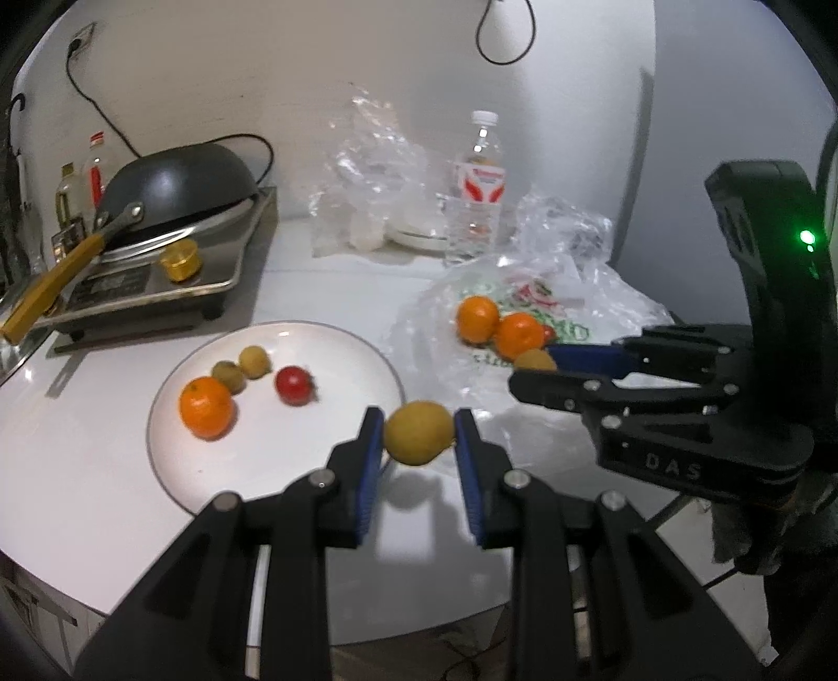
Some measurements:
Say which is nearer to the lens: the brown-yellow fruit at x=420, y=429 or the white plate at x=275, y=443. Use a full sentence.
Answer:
When the brown-yellow fruit at x=420, y=429 and the white plate at x=275, y=443 are compared by distance to the camera, the closer is the brown-yellow fruit.
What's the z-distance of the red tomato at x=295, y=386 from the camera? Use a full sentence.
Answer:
The camera sees the red tomato at x=295, y=386 at a depth of 20 cm.
